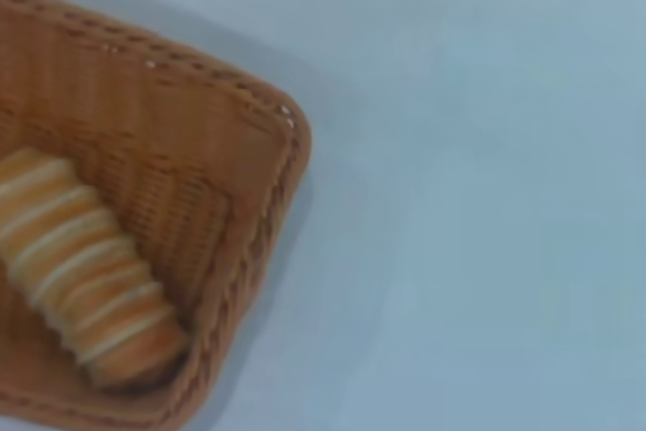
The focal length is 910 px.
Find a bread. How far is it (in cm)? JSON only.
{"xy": [68, 253], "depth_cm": 49.0}
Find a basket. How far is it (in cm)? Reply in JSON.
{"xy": [195, 151], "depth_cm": 54.3}
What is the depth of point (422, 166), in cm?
59.5
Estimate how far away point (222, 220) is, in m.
0.554
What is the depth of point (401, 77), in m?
0.607
